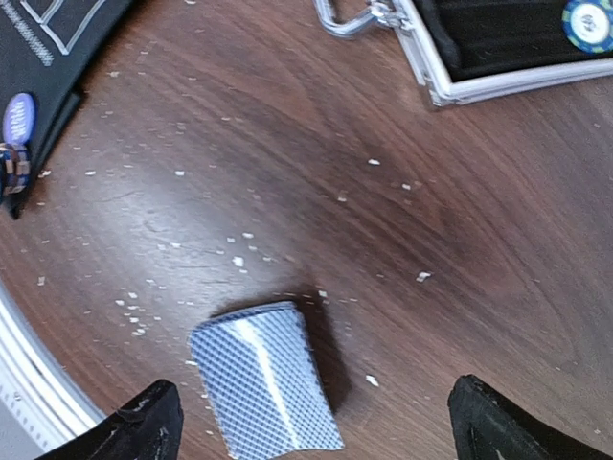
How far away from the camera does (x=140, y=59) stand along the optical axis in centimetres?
17.3

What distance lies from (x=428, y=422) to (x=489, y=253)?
0.371 feet

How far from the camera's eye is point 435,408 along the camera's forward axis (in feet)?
0.566

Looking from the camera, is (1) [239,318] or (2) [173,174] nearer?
(1) [239,318]

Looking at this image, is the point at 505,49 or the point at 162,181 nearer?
the point at 505,49

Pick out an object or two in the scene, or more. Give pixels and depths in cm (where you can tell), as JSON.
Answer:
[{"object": "purple disc", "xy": [17, 118]}, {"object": "grey-blue card deck", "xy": [263, 388], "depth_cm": 14.8}, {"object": "open metal case", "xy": [498, 57], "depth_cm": 13.4}]

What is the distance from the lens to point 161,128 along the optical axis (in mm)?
175

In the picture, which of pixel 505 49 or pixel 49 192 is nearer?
pixel 505 49

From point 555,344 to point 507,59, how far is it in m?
0.177

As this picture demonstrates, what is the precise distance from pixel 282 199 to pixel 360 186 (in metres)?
0.042

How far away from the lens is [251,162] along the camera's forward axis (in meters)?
0.171

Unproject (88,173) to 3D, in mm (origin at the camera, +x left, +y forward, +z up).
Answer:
(149, 181, 36)

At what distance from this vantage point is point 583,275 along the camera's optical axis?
0.520ft

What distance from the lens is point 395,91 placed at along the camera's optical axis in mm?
162

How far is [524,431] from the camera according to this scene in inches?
2.16

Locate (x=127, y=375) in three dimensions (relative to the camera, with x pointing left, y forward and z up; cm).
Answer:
(13.0, 18.9, -10.4)

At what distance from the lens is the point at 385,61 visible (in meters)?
0.161

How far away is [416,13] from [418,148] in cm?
7.0
